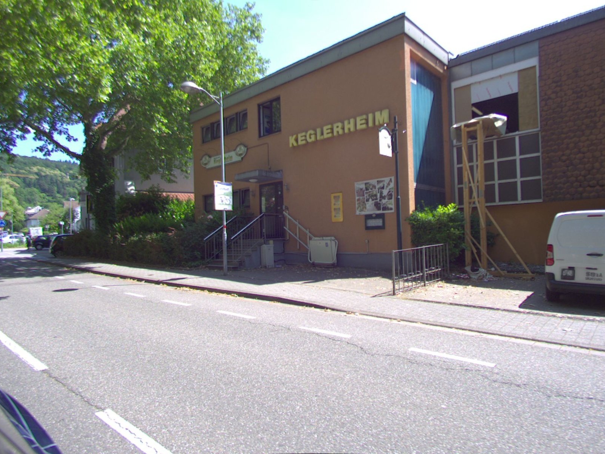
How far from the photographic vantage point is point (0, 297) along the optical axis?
33.0ft

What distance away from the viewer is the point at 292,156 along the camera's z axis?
14.7m

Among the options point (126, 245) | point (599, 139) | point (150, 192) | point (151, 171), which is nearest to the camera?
point (599, 139)

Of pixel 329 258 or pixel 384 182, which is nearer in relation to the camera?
pixel 384 182

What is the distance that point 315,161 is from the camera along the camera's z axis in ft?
45.8

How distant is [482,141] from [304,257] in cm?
715

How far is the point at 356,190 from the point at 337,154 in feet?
4.97

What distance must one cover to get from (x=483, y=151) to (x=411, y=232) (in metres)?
3.15

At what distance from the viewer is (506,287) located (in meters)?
9.56

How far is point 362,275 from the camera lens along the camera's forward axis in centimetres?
1206

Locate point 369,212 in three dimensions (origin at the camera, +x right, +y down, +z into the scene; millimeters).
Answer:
(2194, -450, 12290)

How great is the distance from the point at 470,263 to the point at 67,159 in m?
20.9

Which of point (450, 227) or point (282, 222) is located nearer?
point (450, 227)

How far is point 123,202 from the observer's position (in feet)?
81.8

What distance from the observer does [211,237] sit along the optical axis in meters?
14.9

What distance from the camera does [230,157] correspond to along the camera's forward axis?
1740cm

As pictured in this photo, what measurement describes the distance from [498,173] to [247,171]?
9981mm

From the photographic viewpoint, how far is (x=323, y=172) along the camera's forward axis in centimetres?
1363

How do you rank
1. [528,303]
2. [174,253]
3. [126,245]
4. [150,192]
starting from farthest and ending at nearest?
[150,192], [126,245], [174,253], [528,303]

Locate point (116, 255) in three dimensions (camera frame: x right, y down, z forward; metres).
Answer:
(-8.68, 1.29, 18.01)

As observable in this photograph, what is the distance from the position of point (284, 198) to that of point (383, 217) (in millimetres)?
4656

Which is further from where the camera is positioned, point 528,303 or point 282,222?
point 282,222

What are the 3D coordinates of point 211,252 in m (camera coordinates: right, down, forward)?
(-3.71, 0.99, 15.54)
